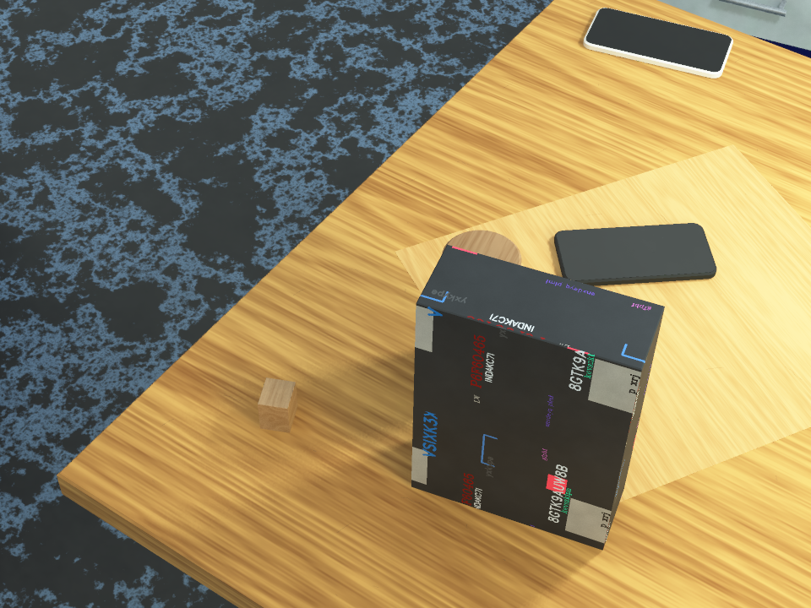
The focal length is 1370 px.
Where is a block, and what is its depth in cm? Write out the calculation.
Pixel: (277, 404)
Edge pixels: (273, 430), (281, 380)
Size in the image = √((281 − 273)² + (430 − 380)²) = 51 px
Real size ≈ 4.2 cm
Distance = focal length × real size / size in the image = 1370 × 4.2 / 51 = 112.8 cm
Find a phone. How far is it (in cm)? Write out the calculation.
Pixel: (658, 42)
Edge pixels: (590, 26), (726, 58)
Size in the image = √((726 − 590)² + (58 − 26)²) = 140 px
Real size ≈ 15.0 cm
Distance = focal length × real size / size in the image = 1370 × 15.0 / 140 = 146.8 cm
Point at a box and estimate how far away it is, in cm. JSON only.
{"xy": [528, 393], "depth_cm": 95.3}
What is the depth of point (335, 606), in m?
1.017
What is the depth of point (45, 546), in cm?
179.0
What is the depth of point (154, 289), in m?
2.103
